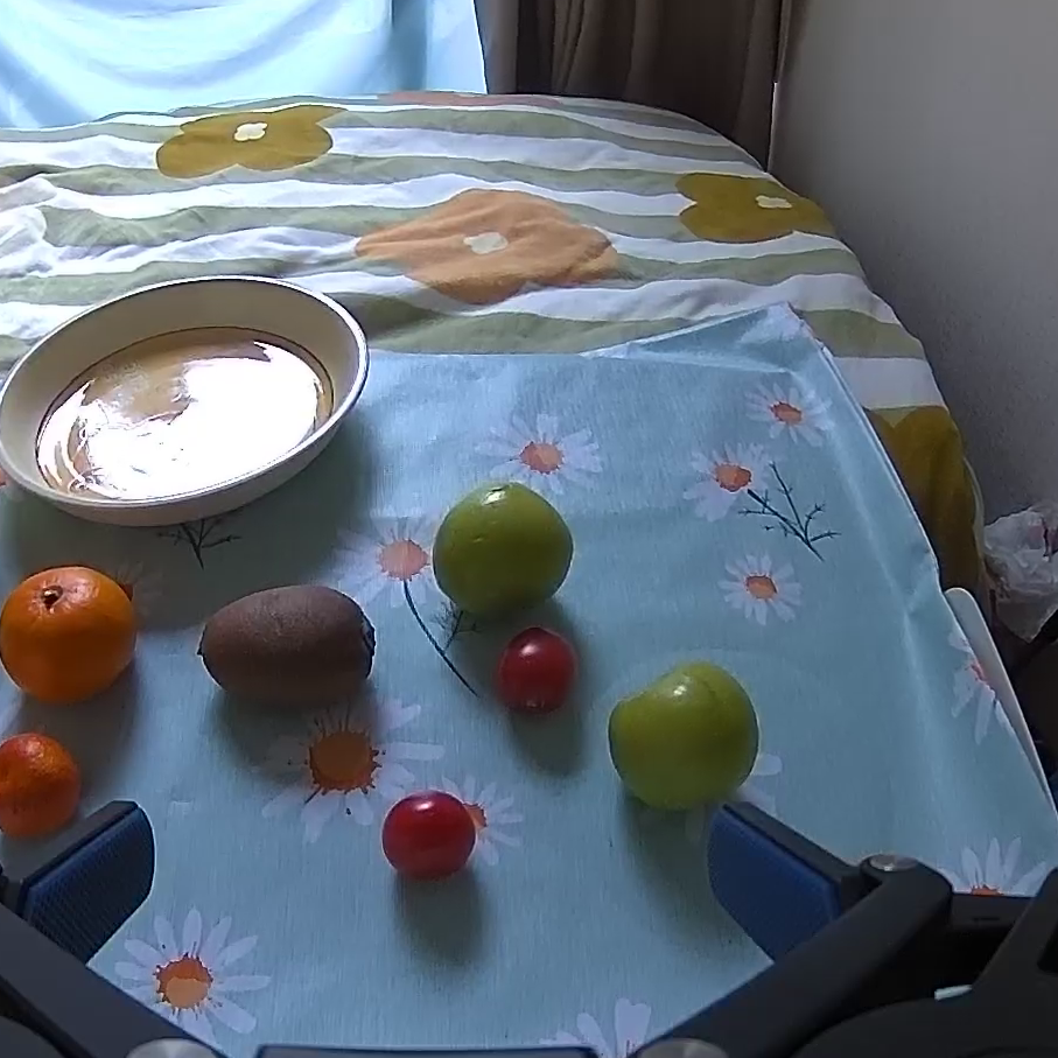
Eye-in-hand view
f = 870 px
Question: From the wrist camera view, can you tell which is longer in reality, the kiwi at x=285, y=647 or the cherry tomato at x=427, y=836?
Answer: kiwi

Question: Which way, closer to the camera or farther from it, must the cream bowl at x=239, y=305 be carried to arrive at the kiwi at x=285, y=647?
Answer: closer

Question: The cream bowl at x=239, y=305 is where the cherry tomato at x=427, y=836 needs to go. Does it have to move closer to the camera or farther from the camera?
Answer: farther

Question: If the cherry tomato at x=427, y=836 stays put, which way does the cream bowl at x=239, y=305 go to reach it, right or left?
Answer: right

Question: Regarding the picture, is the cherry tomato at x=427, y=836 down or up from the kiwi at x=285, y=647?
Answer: down

